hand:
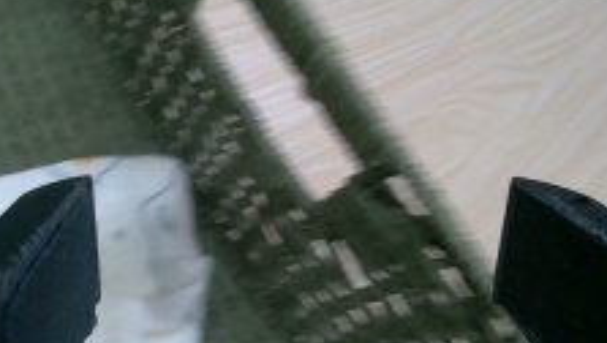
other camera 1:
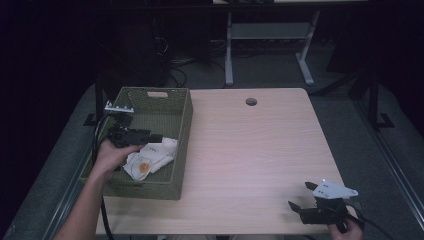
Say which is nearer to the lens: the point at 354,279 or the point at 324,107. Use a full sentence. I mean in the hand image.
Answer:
Of the point at 354,279 and the point at 324,107, the lower depth value goes to the point at 324,107.
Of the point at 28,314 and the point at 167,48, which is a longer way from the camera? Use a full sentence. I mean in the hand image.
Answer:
Comparing the point at 167,48 and the point at 28,314, the more distant object is the point at 167,48.
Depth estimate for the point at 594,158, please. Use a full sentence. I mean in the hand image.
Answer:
Along the camera's viewing axis, the point at 594,158 is 43.6 centimeters out.
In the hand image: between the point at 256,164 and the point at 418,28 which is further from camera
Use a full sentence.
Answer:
Of the point at 256,164 and the point at 418,28, the more distant from the viewpoint is the point at 418,28.
